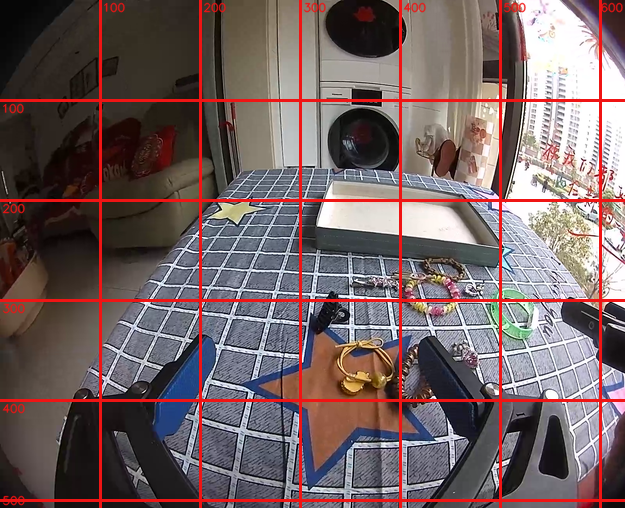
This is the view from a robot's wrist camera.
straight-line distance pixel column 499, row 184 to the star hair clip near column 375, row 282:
1381 millimeters
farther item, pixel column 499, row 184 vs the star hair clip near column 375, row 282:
pixel column 499, row 184
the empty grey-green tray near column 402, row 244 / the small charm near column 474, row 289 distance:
115 millimeters
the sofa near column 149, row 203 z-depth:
976 millimeters
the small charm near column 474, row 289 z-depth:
262 millimeters
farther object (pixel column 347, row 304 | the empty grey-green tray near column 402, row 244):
the empty grey-green tray near column 402, row 244
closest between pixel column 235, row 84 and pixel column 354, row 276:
pixel column 354, row 276
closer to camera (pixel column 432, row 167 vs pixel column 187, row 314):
pixel column 187, row 314
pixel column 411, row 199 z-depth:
465 millimeters
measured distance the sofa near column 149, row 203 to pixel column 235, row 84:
775 millimeters
